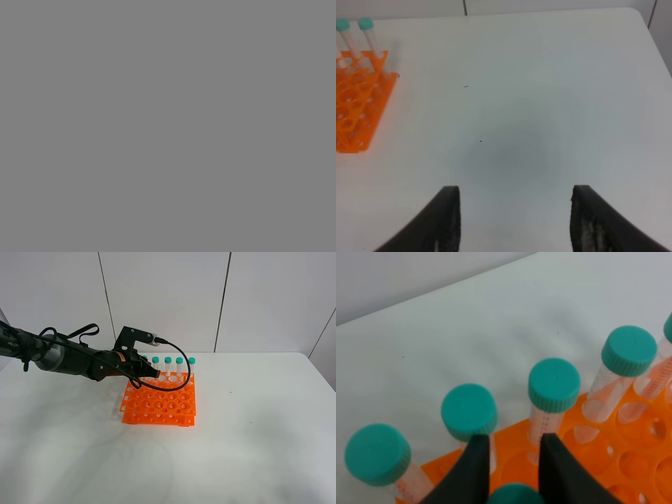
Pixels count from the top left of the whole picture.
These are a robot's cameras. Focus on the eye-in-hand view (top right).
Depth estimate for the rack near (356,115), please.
43.8 cm
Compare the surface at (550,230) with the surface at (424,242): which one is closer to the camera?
the surface at (424,242)
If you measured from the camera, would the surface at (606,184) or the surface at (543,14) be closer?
the surface at (606,184)
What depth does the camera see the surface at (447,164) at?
43.6 cm
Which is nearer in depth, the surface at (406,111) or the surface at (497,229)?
the surface at (497,229)
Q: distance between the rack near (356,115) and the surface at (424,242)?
40.3 cm
